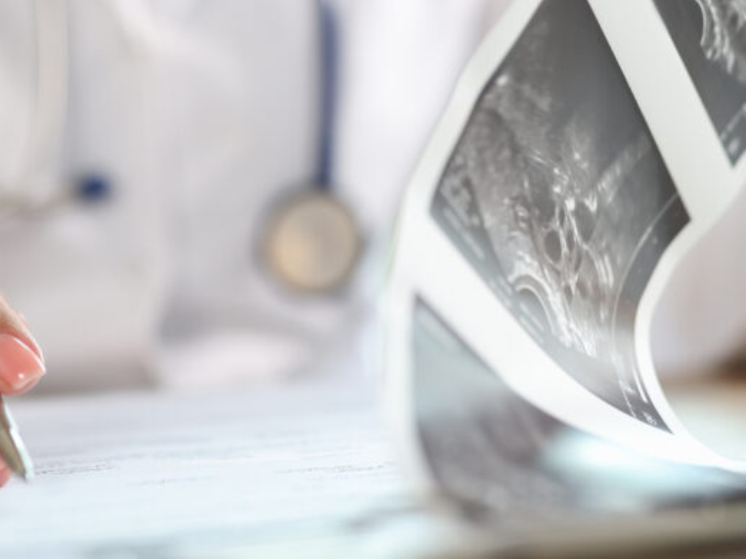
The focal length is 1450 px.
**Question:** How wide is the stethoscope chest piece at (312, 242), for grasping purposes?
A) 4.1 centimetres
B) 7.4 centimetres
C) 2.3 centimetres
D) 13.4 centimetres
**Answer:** A

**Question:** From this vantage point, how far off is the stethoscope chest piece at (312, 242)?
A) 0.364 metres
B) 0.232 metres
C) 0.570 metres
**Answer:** C

